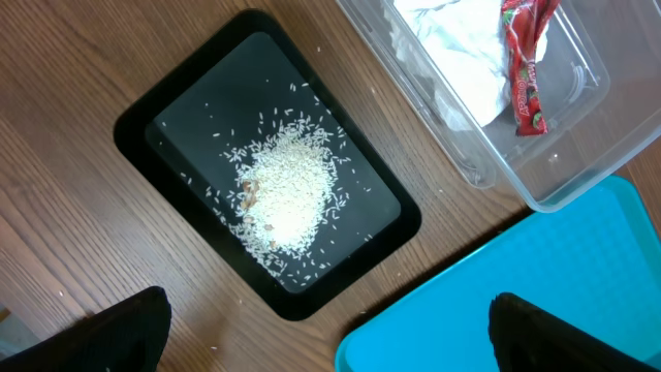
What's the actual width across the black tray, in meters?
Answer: 0.207 metres
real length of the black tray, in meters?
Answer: 0.295 metres
